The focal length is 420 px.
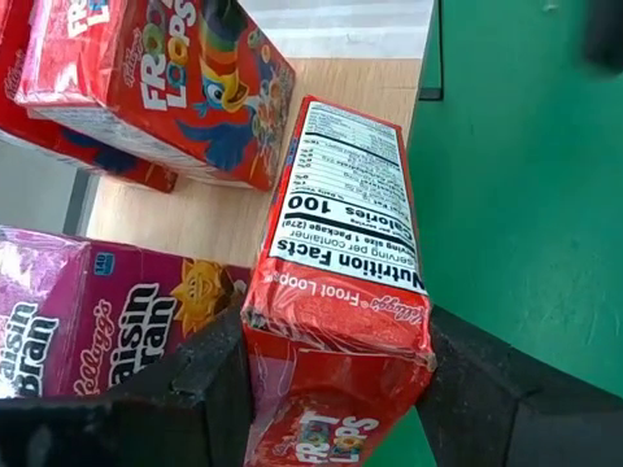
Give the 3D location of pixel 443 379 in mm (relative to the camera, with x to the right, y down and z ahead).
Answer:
(25, 28, 82)

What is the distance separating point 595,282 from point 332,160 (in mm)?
281

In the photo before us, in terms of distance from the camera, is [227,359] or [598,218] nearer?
[227,359]

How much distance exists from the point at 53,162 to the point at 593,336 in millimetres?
1777

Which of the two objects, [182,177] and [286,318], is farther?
[182,177]

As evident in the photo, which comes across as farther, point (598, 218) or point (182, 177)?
point (598, 218)

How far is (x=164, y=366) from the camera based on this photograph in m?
0.066

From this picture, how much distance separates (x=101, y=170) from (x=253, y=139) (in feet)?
0.258

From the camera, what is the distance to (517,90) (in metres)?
0.344

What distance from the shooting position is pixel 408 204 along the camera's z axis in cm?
11.4

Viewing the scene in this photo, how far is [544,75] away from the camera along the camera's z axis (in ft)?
1.111

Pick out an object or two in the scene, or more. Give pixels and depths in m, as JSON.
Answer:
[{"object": "red box", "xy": [348, 280], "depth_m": 0.085}, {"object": "standing boxes", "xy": [146, 78], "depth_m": 0.139}]

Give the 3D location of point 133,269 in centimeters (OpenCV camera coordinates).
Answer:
(-6.1, 1.2, 13.9)

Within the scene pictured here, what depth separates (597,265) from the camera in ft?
1.017

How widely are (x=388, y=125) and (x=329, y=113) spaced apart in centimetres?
2.3

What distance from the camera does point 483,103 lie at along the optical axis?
351 millimetres

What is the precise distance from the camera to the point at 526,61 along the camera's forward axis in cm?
34.5

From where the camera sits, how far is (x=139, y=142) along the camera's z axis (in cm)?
15.6
